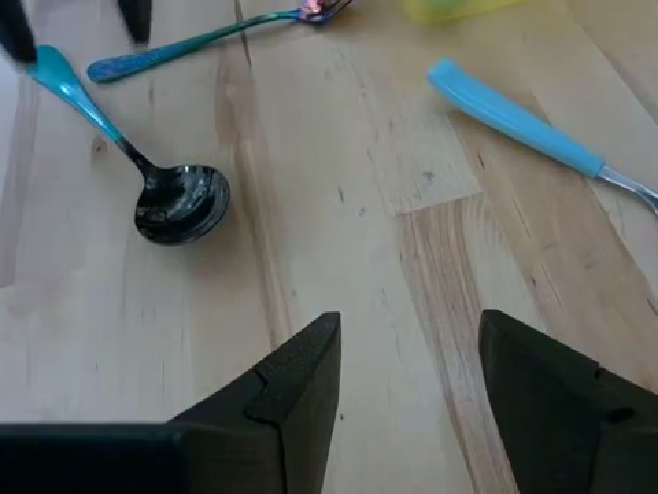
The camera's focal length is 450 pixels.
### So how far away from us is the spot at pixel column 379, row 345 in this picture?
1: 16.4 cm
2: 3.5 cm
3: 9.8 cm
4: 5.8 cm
1

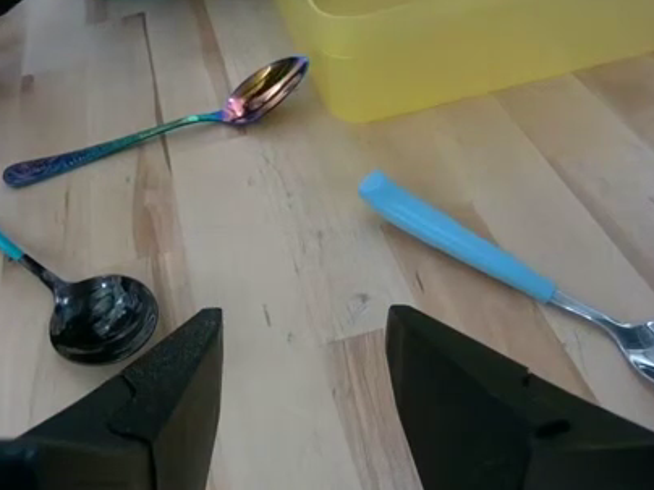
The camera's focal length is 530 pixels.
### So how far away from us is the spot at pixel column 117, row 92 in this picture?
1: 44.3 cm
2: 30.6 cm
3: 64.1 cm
2

